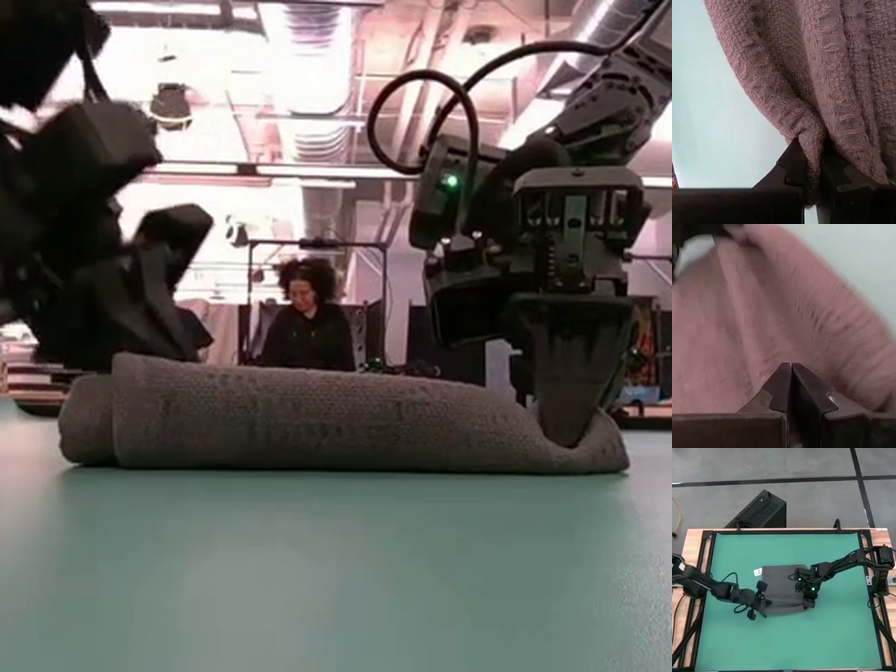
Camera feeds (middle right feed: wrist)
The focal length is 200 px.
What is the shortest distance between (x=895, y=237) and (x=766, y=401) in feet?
0.566

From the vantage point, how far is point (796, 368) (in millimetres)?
97

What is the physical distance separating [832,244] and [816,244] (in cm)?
1.7

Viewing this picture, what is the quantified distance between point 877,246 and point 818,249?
0.054 meters

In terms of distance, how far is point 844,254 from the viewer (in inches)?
7.18

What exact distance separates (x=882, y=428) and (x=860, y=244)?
17.9cm

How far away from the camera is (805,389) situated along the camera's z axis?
0.075 m

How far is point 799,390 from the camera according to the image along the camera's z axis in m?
0.083

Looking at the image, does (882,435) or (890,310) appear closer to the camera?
(882,435)

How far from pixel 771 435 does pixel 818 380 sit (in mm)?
49

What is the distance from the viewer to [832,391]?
73 mm

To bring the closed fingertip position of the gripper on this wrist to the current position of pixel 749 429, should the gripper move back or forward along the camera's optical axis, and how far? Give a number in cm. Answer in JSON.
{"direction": "back", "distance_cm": 7.5}

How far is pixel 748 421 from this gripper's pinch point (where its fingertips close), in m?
0.076

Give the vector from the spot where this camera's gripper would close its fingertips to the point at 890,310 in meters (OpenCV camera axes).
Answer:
(0.069, -0.037, 0.031)

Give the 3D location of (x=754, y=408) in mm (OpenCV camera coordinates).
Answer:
(-9, 22, 59)

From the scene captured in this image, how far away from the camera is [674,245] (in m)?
0.194

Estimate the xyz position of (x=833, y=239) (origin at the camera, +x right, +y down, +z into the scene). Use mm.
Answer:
(47, -93, 198)

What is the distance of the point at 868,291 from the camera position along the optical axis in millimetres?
155

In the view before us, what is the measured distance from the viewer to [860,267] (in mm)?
168

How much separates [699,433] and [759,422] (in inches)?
0.44

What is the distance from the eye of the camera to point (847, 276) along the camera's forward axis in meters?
0.170

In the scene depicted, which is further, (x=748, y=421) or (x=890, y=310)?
(x=890, y=310)

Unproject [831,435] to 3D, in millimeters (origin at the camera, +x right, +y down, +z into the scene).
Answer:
(12, 26, 53)
